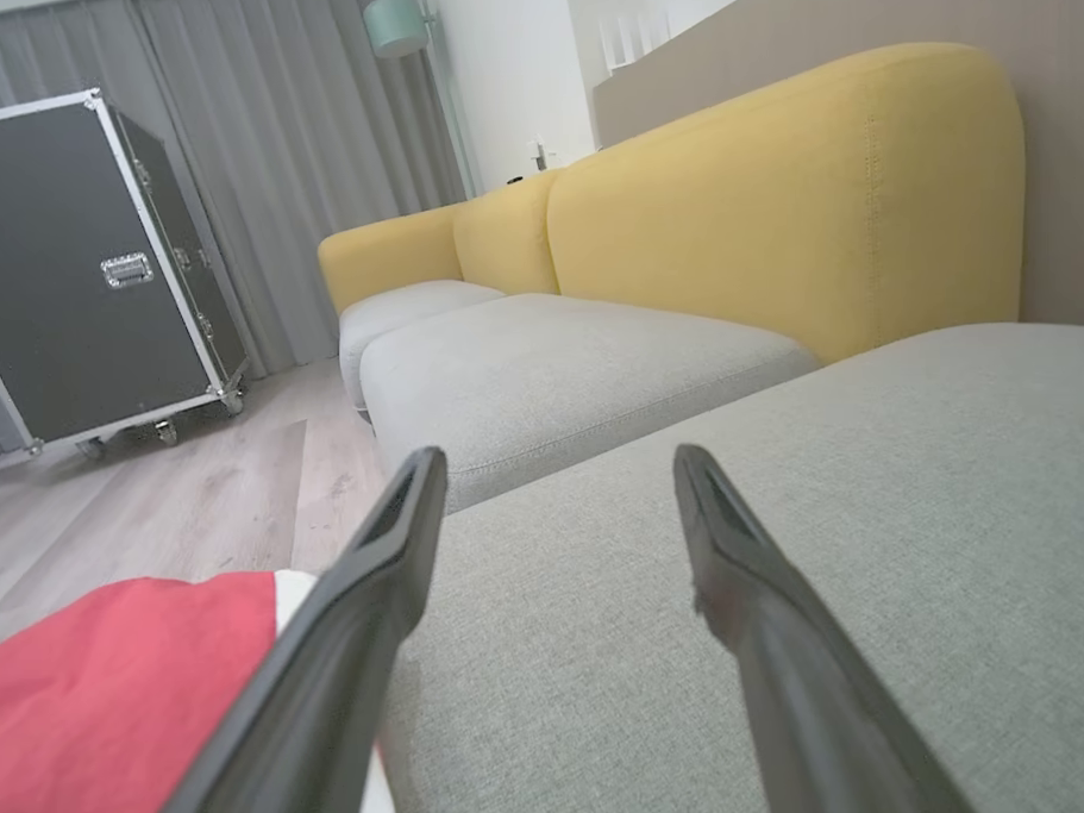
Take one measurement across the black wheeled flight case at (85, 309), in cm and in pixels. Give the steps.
True span ≈ 117.4 cm
Endpoints: (5, 108), (133, 429)
Apparent span = sqrt((133 - 5)^2 + (429 - 108)^2) = 346 px
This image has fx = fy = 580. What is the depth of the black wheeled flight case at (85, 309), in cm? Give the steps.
Distance = focal length * true span / apparent span = 580 * 117.4 / 346 = 196.8 cm
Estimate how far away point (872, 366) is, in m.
0.539
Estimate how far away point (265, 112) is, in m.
3.088
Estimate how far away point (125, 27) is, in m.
2.788
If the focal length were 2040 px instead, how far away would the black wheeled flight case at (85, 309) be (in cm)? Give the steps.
Distance = focal length * true span / apparent span = 2040 * 117.4 / 346 = 692.2 cm
